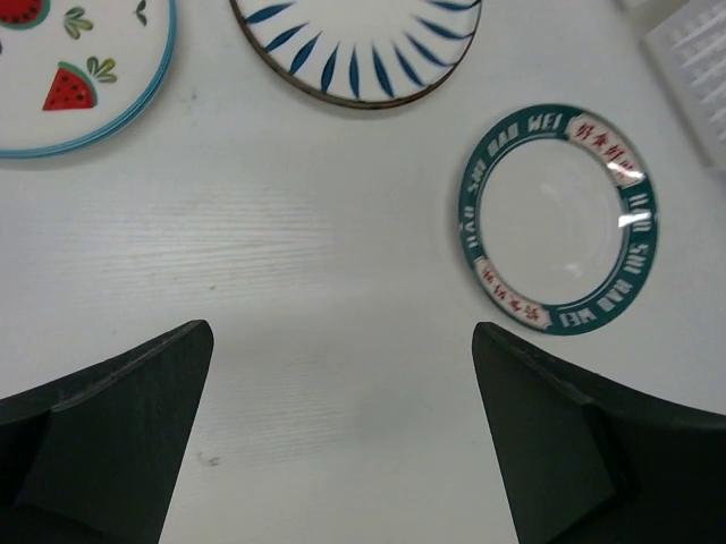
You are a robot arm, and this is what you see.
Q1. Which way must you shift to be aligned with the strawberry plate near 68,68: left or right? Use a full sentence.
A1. To reach the strawberry plate near 68,68, the hand has to go left.

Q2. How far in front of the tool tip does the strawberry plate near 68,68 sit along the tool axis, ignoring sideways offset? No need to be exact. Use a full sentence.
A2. Measured along the approach axis, the fingertips are short of the strawberry plate near 68,68 by 21 cm.

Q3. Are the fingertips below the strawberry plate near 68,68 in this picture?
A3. Yes.

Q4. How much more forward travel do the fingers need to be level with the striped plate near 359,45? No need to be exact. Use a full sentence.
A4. Moving straight along its axis, the tool tip reaches the level of the striped plate near 359,45 after 28 cm.

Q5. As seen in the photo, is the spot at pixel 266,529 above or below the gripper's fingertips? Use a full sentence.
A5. The spot at pixel 266,529 appears below the gripper's fingertips in the photo.

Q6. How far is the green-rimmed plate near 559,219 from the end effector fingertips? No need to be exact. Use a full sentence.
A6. Measured from the fingertips, the green-rimmed plate near 559,219 is 31 cm away.

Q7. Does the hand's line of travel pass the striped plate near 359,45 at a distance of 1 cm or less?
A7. no

